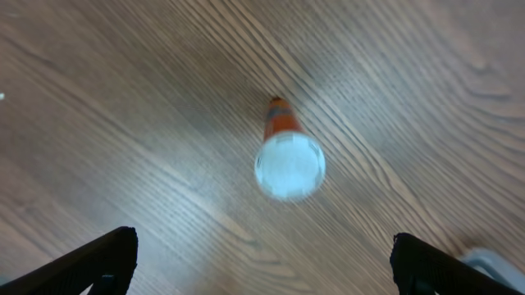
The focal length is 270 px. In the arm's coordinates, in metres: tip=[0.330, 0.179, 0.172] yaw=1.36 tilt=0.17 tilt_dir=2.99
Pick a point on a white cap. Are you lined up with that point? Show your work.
White cap: pixel (290, 165)
Spot straight below the gripper: (264, 133)
Error right in the image ≈ 0.013 m
Error up in the image ≈ 0.017 m (measured parallel to the ground, though from here the point appears below the landing spot)
Image right, in the arm's axes = (cos(yaw), sin(yaw)) = (cos(1.36), sin(1.36)) = (0.209, 0.978)
Image up, in the arm's axes = (-sin(yaw), cos(yaw)) = (-0.978, 0.209)
Move = error right * image right + error up * image up = 0.013 * (0.209, 0.978) + 0.017 * (-0.978, 0.209) = (-0.014, 0.016) m
Target = tip + move = (0.330, 0.179) + (-0.014, 0.016) = (0.316, 0.195) m
Distance to move = sqrt((-0.014)^2 + 0.016^2) = 0.021 m
Lined up (within 0.02 m)? 0.021 >= 0.02, so no
